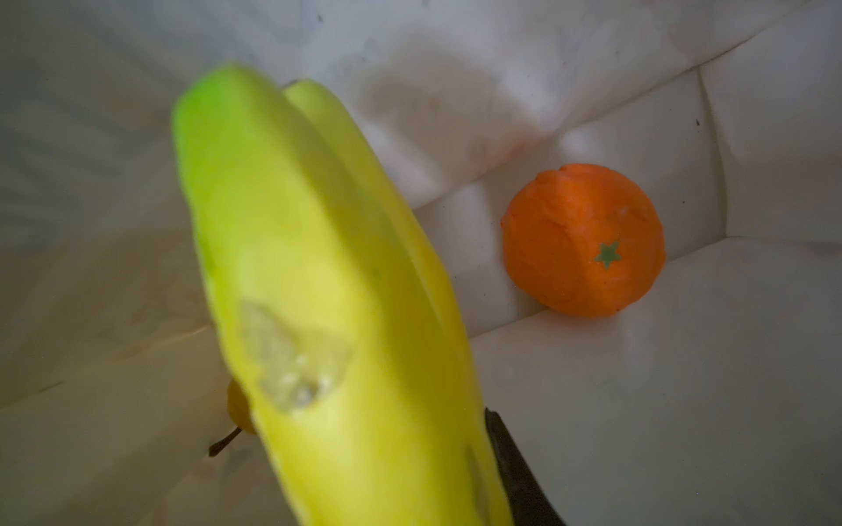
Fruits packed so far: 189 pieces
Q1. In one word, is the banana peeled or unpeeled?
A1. Unpeeled

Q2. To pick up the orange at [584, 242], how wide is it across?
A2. 73 mm.

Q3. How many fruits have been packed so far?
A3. 189 pieces

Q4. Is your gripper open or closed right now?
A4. Can't tell, the view is blocked

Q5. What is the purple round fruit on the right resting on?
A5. It's orange, not purple; a white surface

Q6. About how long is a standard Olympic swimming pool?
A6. 50 metres

